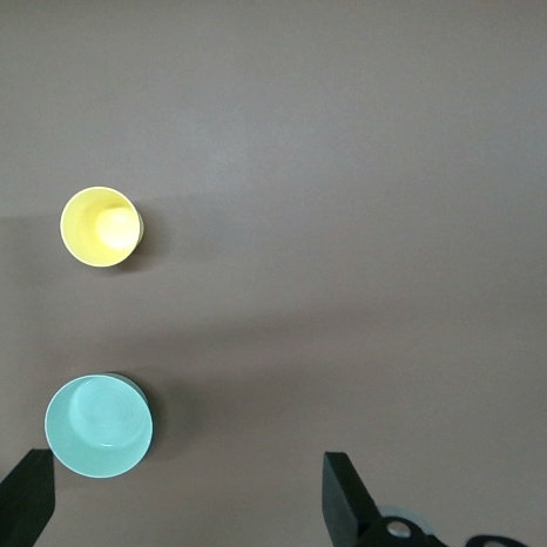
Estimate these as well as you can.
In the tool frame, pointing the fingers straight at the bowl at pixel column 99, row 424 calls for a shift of 13.5 centimeters left and 13.6 centimeters down.
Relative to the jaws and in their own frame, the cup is 12.3 centimeters left, 9.8 centimeters up and 35.6 centimeters forward.
